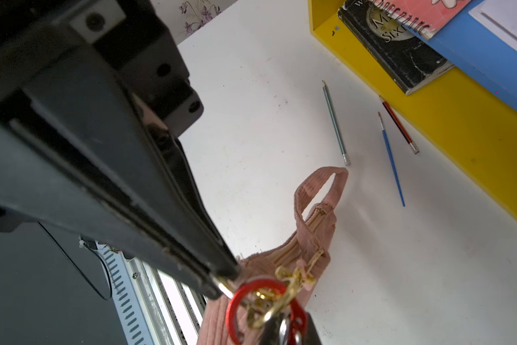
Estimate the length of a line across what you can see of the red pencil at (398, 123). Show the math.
Physical size: about 10.6 cm
Edge pixels: (383, 100), (417, 152)
Apparent size = sqrt((417 - 383)^2 + (152 - 100)^2) = 62 px
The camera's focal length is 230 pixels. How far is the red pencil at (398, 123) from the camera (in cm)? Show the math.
Depth = focal length * physical size / apparent size = 230 * 10.6 / 62 = 39.3 cm
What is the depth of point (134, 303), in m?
0.391
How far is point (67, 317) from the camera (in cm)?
40.3
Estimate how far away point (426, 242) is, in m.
0.342
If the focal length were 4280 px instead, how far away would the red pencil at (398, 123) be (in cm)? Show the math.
Depth = focal length * physical size / apparent size = 4280 * 10.6 / 62 = 731.7 cm
